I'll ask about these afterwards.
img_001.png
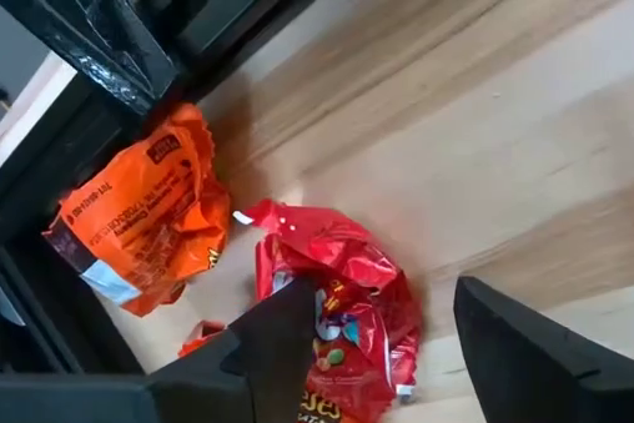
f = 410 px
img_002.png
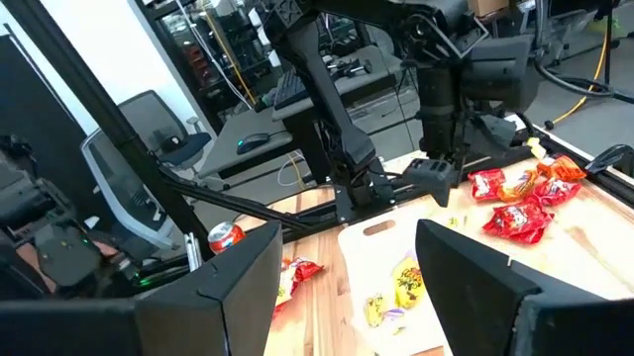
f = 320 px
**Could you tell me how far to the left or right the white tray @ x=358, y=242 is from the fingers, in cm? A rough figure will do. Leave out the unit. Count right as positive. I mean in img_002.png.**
+5

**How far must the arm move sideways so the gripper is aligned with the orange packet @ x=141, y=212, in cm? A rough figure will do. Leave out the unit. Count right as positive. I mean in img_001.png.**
-6

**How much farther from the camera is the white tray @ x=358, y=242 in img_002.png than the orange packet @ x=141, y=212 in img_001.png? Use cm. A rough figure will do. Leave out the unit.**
44

